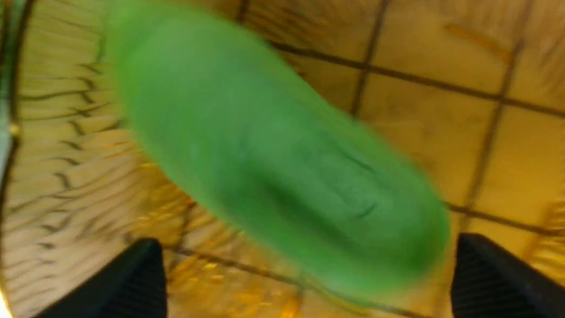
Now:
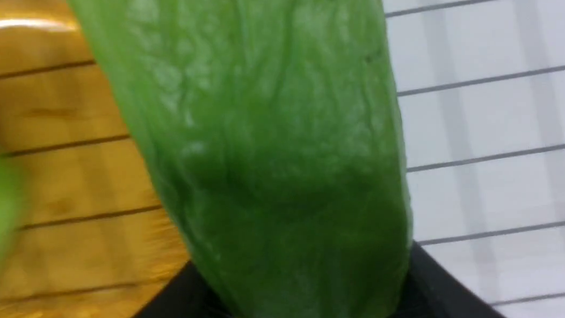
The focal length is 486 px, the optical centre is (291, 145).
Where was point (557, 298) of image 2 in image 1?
out of view
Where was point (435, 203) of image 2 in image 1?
out of view
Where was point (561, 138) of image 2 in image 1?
out of view
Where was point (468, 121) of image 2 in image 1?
out of view
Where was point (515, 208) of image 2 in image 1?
out of view
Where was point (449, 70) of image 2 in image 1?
out of view
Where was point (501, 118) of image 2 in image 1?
out of view
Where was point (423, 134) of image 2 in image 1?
out of view
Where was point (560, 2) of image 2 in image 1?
out of view
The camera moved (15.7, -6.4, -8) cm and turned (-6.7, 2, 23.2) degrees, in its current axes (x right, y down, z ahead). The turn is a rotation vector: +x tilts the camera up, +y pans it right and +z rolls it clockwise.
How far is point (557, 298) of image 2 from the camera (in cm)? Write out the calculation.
In image 1: out of view, so can't triangulate
Estimated depth ≈ 26.3 cm
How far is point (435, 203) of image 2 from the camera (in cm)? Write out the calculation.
In image 1: out of view, so can't triangulate
Estimated depth ≈ 25.6 cm
